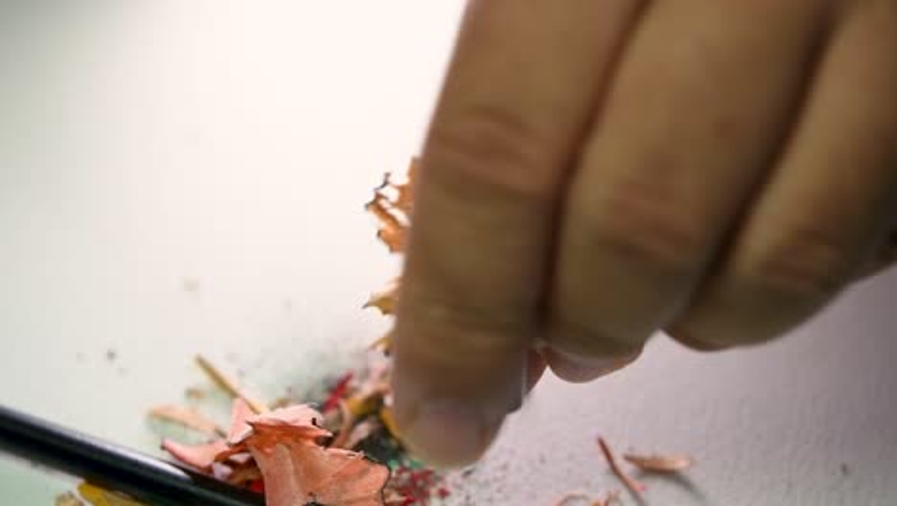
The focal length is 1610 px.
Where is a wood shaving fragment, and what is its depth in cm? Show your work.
Position in the image: (186, 418)
Edge pixels: (152, 409), (223, 430)
Apparent size = sqrt((223 - 152)^2 + (430 - 409)^2) = 74 px
True size: about 1.1 cm
Depth = focal length * true size / apparent size = 1610 * 1.1 / 74 = 23.9 cm
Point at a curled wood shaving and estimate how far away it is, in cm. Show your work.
Position in the image: (229, 384)
Edge pixels: (196, 359), (265, 411)
Apparent size = sqrt((265 - 196)^2 + (411 - 359)^2) = 86 px
True size: about 1.3 cm
Depth = focal length * true size / apparent size = 1610 * 1.3 / 86 = 24.3 cm
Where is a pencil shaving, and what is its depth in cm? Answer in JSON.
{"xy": [660, 462], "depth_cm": 23.1}
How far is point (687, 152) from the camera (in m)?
0.13
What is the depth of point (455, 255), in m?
0.14
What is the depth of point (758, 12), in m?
0.13
